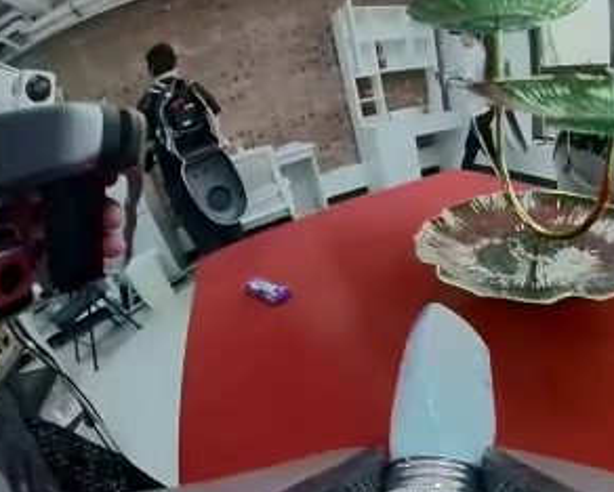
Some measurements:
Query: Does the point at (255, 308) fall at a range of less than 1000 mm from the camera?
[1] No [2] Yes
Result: [2] Yes
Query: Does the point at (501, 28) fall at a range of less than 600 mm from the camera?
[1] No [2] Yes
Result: [2] Yes
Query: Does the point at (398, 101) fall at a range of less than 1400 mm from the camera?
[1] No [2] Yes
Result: [1] No
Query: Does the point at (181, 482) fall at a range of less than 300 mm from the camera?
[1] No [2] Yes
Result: [2] Yes
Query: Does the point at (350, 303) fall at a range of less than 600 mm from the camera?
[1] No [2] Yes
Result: [2] Yes
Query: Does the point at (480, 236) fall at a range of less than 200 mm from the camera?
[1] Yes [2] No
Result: [2] No
